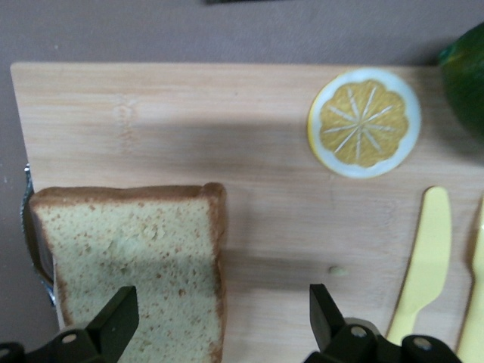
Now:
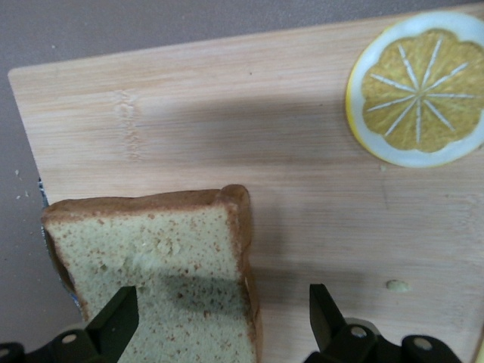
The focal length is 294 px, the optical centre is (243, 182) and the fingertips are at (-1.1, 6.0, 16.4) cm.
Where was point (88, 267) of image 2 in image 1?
[73, 249]
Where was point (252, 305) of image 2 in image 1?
[222, 285]
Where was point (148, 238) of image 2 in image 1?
[136, 224]
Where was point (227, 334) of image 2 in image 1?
[197, 311]
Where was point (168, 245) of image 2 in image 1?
[153, 230]
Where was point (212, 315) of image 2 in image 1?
[186, 294]
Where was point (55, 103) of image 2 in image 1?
[55, 98]
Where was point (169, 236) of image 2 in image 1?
[156, 222]
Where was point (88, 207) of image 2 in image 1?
[80, 194]
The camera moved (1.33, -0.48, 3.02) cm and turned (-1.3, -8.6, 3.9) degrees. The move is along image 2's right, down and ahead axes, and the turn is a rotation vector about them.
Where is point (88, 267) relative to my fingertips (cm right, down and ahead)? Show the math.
In image 1: (73, 249)
Lens distortion: small
Without the rotation = (73, 249) rotated by (1.3, 8.6, -3.9) degrees = (132, 247)
Shift in x = 132 - 88 = 44 px
Pixels from centre = 132 - 243 = -111 px
Depth = (focal length * move right - pixels from centre * move ahead) / shift = (294 * 1.33 - (-111) * 3.02) / 44 = (391.02 - (-335.22)) / 44 = 726.24 / 44 = 16.5 cm
Right of the camera = (x - centre x) * depth / focal length = (88 - 243) * 16.5 / 294 = -8.7 cm
Down from the camera = (y - centre y) * depth / focal length = (267 - 182) * 16.5 / 294 = 4.8 cm
Offset = (right, down, depth) - fingertips = (-8.7, 4.8, 16.5) - (-1.1, 6.0, 16.4) = (-7.6, -1.2, 0.1) cm
Between the fingers? no
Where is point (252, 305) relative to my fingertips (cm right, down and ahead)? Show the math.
In image 1: (222, 285)
Lens distortion: small
Without the rotation = (222, 285) rotated by (1.3, 8.6, -3.9) degrees = (273, 277)
Shift in y = 277 - 305 = -28 px
Pixels from centre = 277 - 182 = 95 px
Depth = (focal length * move down - pixels from centre * move ahead) / shift = (294 * (-0.48) - 95 * 3.02) / (-28) = (-141.12 - 286.9) / (-28) = -428.02 / (-28) = 15.3 cm
Right of the camera = (x - centre x) * depth / focal length = (252 - 243) * 15.3 / 294 = 0.5 cm
Down from the camera = (y - centre y) * depth / focal length = (305 - 182) * 15.3 / 294 = 6.4 cm
Offset = (right, down, depth) - fingertips = (0.5, 6.4, 15.3) - (-1.1, 6.0, 16.4) = (1.6, 0.4, -1.1) cm
Between the fingers? yes
